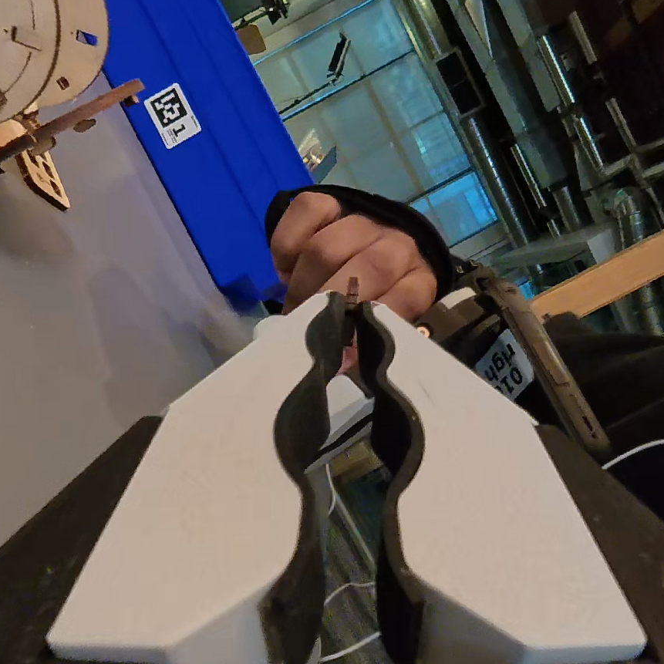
Check which of the spot at 582,539 and the spot at 658,343 is farther from the camera. -> the spot at 658,343
How far away does the spot at 443,527 sit from the point where this was shot? -> 7.6 cm
Estimate the distance from the camera to the spot at 607,652. -> 6.1 cm
Could you estimate how far the spot at 219,588 is from the camera? -> 6.9 cm
What depth would a depth sensor at the camera report for the spot at 213,623? -> 6.5 cm
